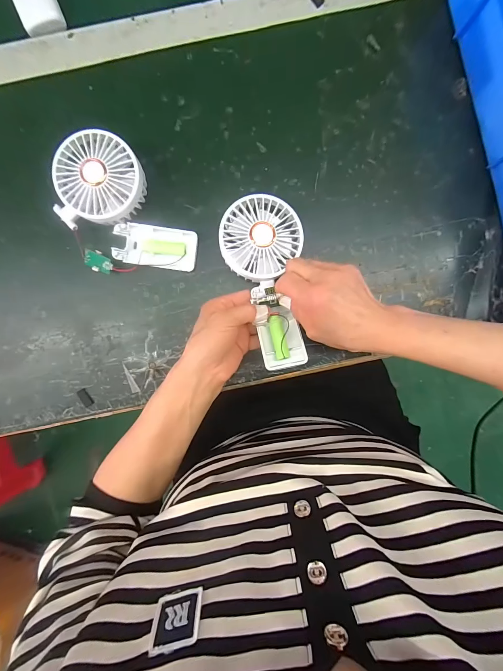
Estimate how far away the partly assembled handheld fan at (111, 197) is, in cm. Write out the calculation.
Edges: (76, 131), (185, 272)
Real span ≈ 19.5 cm
Apparent span = √((185 - 76)² + (272 - 131)²) = 178 px
Focal length ≈ 290 px
Distance from the camera = focal length · real span / apparent span = 290 · 19.5 / 178 = 31.8 cm
